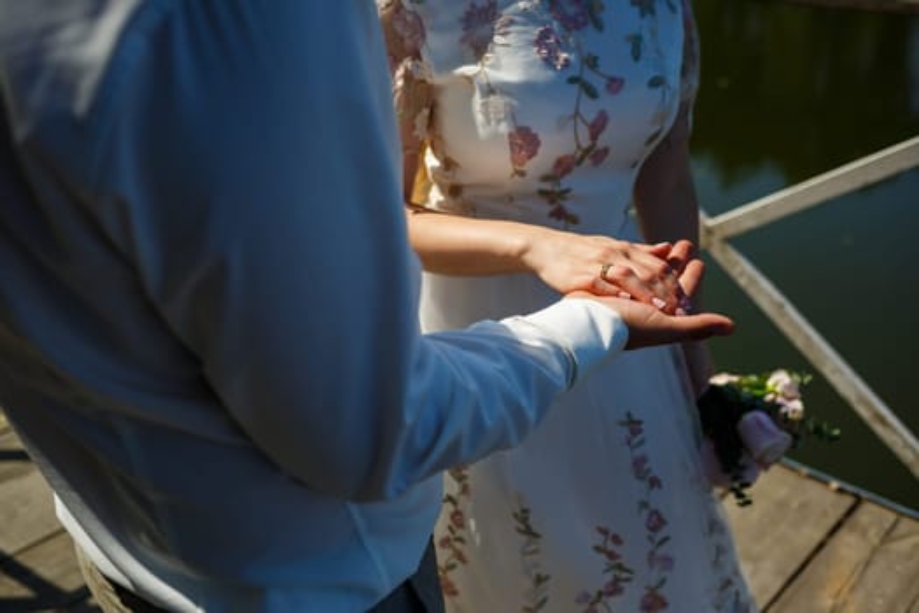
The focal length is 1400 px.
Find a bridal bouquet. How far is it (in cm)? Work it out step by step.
Pixel: (753, 426)
Edges: (706, 470), (807, 375)
Apparent size = √((807 - 706)² + (470 - 375)²) = 139 px
Real size ≈ 17.0 cm
Distance = focal length · real size / apparent size = 1400 · 17.0 / 139 = 171.2 cm
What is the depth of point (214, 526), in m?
1.111
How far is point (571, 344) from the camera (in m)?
1.197
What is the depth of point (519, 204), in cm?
159.1
